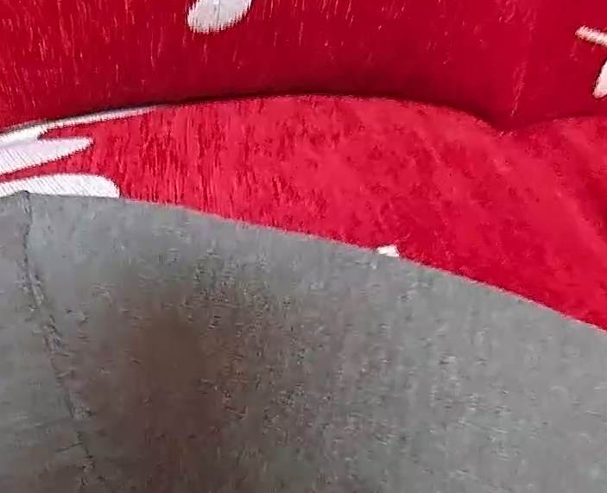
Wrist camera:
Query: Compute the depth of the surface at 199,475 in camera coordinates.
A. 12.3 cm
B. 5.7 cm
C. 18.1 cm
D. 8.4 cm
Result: A. 12.3 cm
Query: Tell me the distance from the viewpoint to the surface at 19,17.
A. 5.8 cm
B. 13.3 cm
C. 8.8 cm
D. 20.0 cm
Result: D. 20.0 cm
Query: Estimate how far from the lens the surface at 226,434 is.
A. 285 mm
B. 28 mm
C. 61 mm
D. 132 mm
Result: D. 132 mm
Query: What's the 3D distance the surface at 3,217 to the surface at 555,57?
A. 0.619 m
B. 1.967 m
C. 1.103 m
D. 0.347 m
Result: D. 0.347 m
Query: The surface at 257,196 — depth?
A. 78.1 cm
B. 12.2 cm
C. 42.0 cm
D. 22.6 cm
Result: D. 22.6 cm
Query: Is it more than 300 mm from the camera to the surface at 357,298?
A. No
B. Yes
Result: A. No
